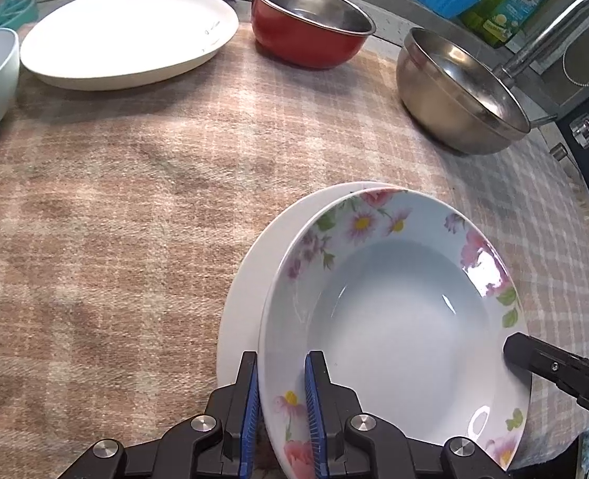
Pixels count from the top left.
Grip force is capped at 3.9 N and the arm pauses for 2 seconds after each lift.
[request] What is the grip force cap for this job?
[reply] 3.9 N
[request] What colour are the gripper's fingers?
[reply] Black
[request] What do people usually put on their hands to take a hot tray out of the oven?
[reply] Oven gloves
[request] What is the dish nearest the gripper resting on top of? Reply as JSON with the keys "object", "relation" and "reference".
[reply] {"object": "patterned dish", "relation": "on", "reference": "white plate"}
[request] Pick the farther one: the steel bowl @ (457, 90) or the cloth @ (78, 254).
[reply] The steel bowl
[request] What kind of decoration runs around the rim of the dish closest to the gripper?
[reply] Flowers and leaves
